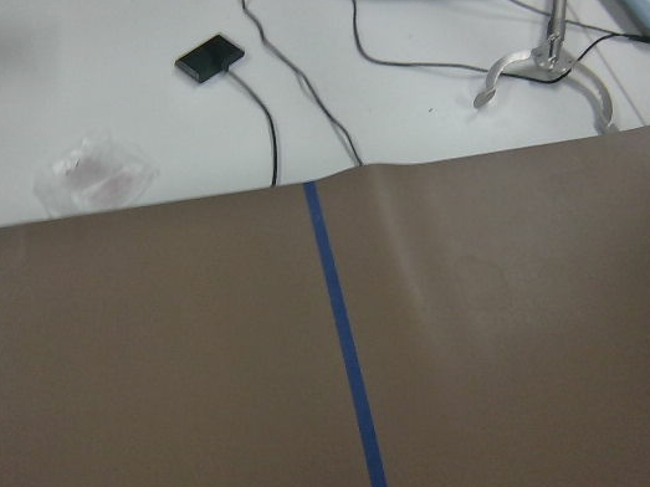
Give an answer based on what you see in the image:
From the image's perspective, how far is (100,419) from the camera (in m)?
0.387

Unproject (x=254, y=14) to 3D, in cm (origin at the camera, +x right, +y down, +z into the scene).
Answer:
(-8.9, -28.9, 72.5)

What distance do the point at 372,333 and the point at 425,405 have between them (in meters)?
0.062

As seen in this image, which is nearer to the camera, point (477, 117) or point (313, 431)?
point (313, 431)

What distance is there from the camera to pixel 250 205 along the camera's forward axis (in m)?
0.473

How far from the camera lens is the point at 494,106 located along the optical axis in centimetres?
65.4

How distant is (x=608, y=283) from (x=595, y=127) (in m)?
0.248

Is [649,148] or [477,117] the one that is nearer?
[649,148]

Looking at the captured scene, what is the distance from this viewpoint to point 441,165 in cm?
49.4

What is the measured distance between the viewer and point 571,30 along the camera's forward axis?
0.728 meters

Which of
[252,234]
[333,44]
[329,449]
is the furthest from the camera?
[333,44]

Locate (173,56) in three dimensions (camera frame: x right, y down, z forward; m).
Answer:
(-0.180, -0.222, 0.684)

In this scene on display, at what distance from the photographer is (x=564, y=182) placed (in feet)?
1.592

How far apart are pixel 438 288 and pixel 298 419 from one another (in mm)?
141

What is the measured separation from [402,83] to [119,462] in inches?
19.58

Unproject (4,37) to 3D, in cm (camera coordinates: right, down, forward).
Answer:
(-38.8, -24.9, 69.7)

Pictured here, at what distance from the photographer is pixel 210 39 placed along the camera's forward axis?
0.700m

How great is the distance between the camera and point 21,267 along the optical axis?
17.43 inches

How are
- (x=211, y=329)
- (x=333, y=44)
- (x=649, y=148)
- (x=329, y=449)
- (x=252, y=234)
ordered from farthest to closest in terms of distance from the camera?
(x=333, y=44), (x=649, y=148), (x=252, y=234), (x=211, y=329), (x=329, y=449)

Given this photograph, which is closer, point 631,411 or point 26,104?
point 631,411

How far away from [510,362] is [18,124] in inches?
21.86

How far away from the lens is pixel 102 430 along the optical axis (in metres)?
0.383

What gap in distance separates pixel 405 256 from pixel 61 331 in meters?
0.260
